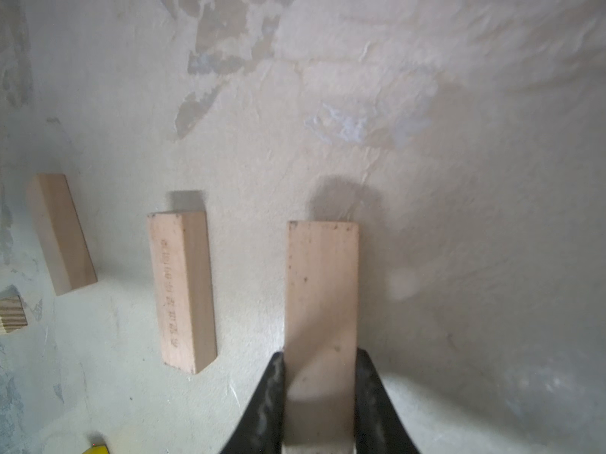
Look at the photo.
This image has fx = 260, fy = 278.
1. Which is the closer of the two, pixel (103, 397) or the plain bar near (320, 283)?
The plain bar near (320, 283)
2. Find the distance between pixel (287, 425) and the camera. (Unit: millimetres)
83 mm
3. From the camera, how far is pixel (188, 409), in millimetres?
162 mm
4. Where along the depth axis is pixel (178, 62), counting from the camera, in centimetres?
12.7 cm
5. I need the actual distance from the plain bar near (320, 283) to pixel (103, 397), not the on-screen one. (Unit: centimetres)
22.7 cm
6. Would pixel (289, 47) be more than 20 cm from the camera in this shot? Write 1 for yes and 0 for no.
0
